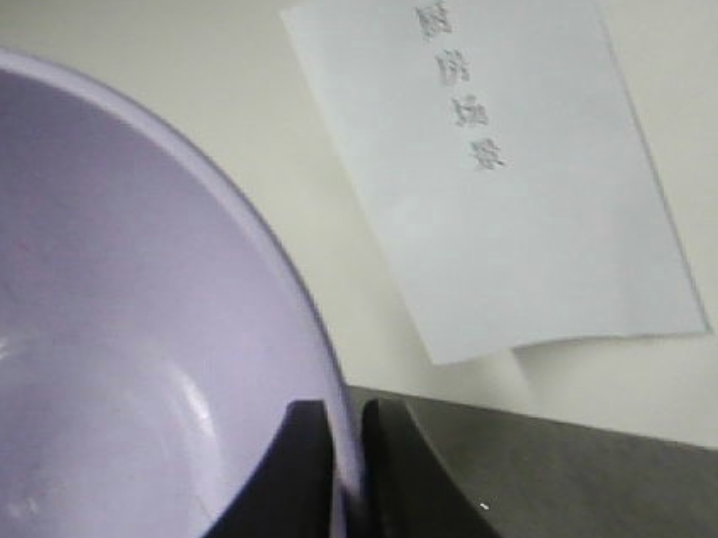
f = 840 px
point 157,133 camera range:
111 millimetres
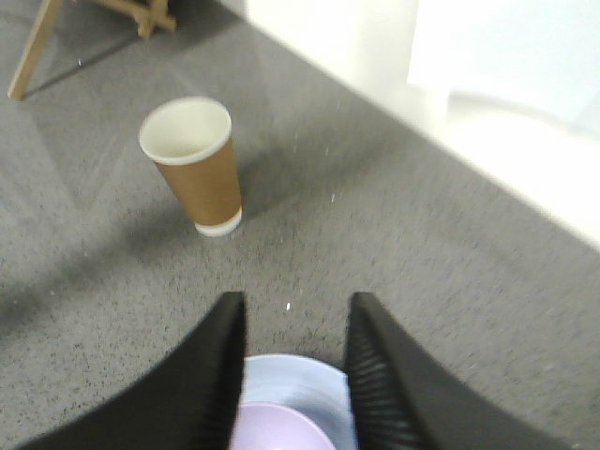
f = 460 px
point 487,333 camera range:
442 millimetres
